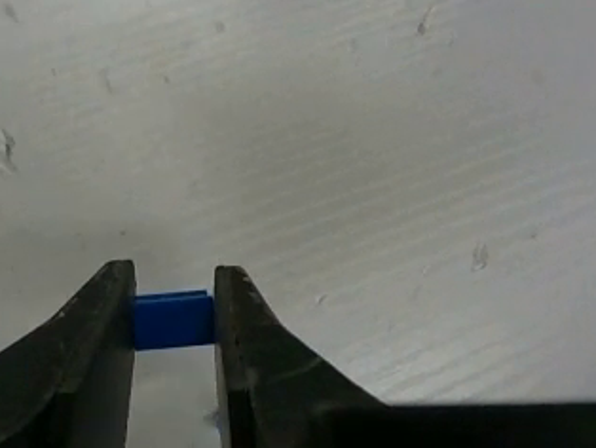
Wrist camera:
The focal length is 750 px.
Query: Report the depth value at the point at <414, 317>. I need it in cm. Just the number.
Result: 19.1
Query: Give the depth of the point at <63, 409> relative to the camera. I need it in cm. Just the number.
Result: 7.6
Query: Measure the point at <496, 338> to the point at <409, 143>, straight line. I need it in cm. Just the number.
Result: 5.4
Query: How far off is the point at <496, 338> from whoever took this picture? I need it in cm. Just the number.
Result: 19.5
Query: What's the z-distance of the point at <141, 111> from the camera? I need it in cm. Just the number.
Result: 17.9
